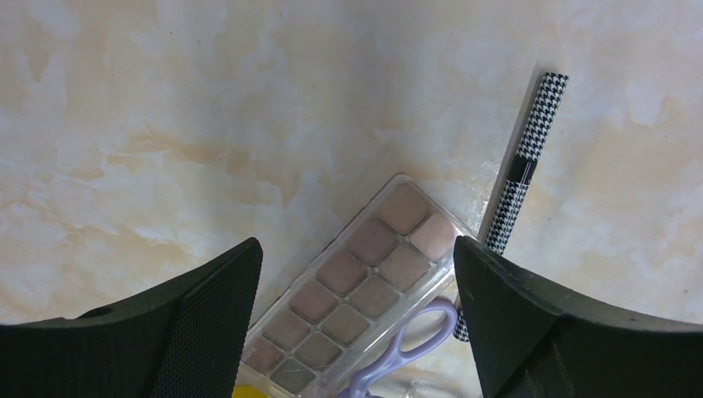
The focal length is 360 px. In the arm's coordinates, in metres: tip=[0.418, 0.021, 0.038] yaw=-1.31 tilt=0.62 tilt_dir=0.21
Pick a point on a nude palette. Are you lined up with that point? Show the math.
Nude palette: at (381, 269)
Where the gripper would land, going straight down: (356, 233)
Offset right in the image ≈ 0.012 m
Offset up in the image ≈ -0.019 m
Image right, in the arm's axes = (cos(yaw), sin(yaw)) = (cos(-1.31), sin(-1.31)) = (0.258, -0.966)
Image up, in the arm's axes = (-sin(yaw), cos(yaw)) = (0.966, 0.258)
Move = offset right × image right + offset up × image up = 0.012 × (0.258, -0.966) + (-0.019) × (0.966, 0.258) = (-0.015, -0.016) m
Target = tip + move = (0.418, 0.021) + (-0.015, -0.016) = (0.403, 0.005) m
Length of the move = √((-0.015)² + (-0.016)²) = 0.022 m
Lined up (within 0.02 m)? 0.022 ≥ 0.02, so no
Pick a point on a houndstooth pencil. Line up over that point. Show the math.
Houndstooth pencil: at (552, 84)
Where the gripper would land, going straight down: (356, 233)
Offset right in the image ≈ 0.077 m
Offset up in the image ≈ 0.065 m
Image right, in the arm's axes = (cos(yaw), sin(yaw)) = (cos(-1.31), sin(-1.31)) = (0.258, -0.966)
Image up, in the arm's axes = (-sin(yaw), cos(yaw)) = (0.966, 0.258)
Move = offset right × image right + offset up × image up = 0.077 × (0.258, -0.966) + 0.065 × (0.966, 0.258) = (0.083, -0.058) m
Target = tip + move = (0.418, 0.021) + (0.083, -0.058) = (0.501, -0.037) m
Length of the move = √(0.083² + (-0.058)²) = 0.101 m
Lined up already (within 0.02 m)? 0.101 ≥ 0.02, so no
